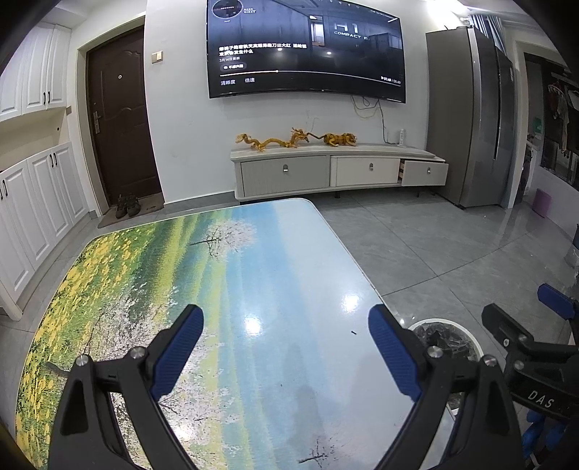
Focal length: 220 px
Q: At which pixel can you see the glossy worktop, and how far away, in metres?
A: x=232, y=289, 0.28 meters
